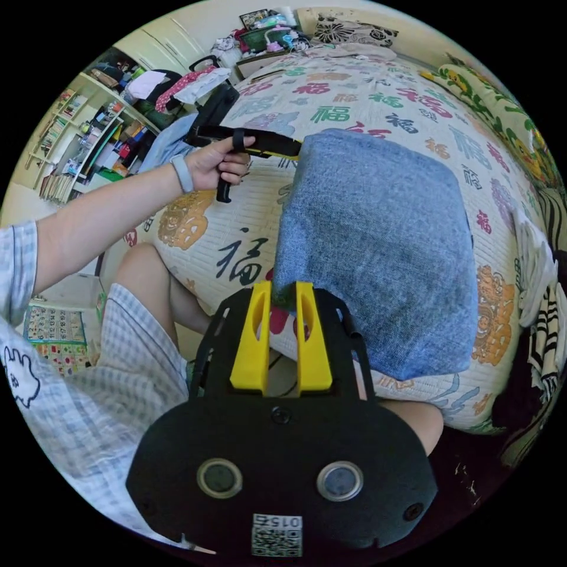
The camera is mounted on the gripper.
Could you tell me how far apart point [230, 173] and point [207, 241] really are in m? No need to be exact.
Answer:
approx. 0.16 m
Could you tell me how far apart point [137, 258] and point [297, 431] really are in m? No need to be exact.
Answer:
approx. 0.54 m
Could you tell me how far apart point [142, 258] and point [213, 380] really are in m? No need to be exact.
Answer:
approx. 0.50 m
